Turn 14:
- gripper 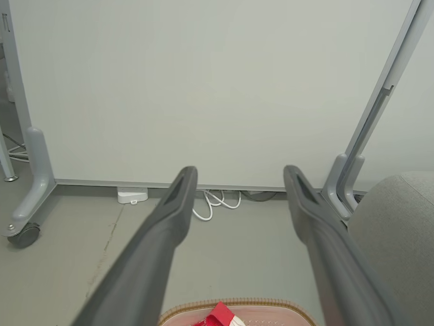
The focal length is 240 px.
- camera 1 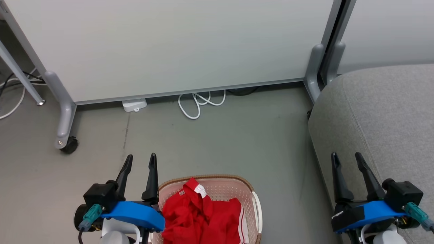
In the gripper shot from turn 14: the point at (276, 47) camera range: 59.0 cm.
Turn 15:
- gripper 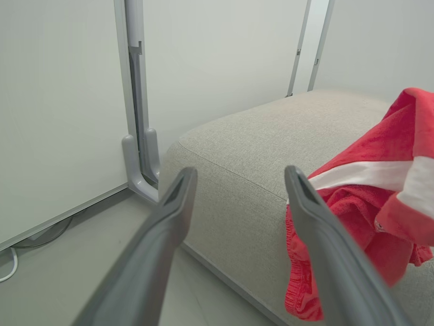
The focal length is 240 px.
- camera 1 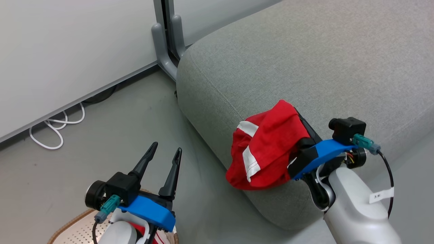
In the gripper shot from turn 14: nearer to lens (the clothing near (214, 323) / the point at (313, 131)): The clothing near (214, 323).
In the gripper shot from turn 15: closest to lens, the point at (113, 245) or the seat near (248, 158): The seat near (248, 158).
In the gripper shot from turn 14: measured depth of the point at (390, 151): 80.6 cm.
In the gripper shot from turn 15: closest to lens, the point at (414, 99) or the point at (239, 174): The point at (414, 99).
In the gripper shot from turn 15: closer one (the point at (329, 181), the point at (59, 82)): The point at (329, 181).
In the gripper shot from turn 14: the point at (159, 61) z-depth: 59.4 cm.
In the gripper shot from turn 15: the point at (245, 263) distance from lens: 42.1 cm.
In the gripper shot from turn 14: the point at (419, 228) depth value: 42.2 cm.
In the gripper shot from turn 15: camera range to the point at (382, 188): 19.8 cm.
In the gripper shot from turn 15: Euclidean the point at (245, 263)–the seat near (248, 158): 19.0 cm.
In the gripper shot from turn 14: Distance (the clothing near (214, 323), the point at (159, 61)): 56.9 cm.
